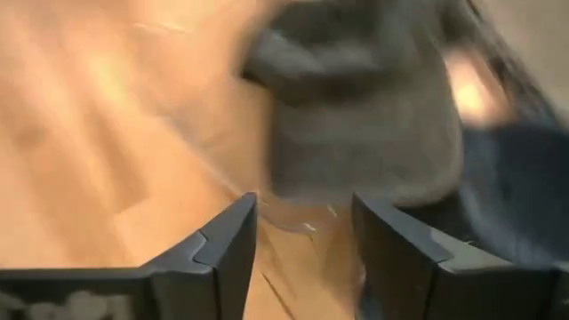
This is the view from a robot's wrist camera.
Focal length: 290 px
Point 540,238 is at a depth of 12.3 inches.
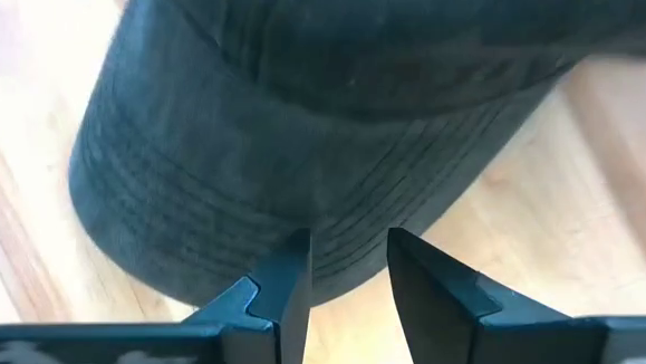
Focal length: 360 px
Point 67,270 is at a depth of 6.5 inches.
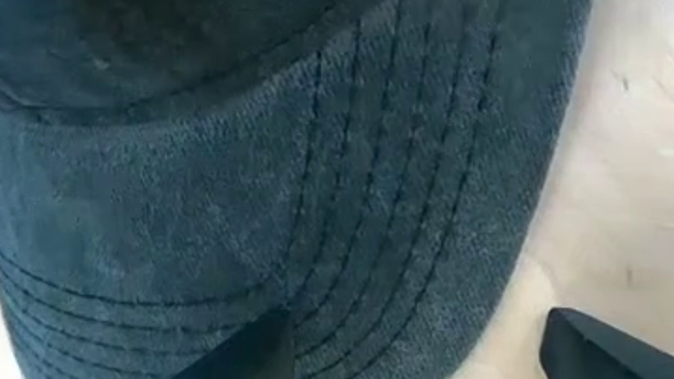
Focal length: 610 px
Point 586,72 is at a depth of 3.6 inches.
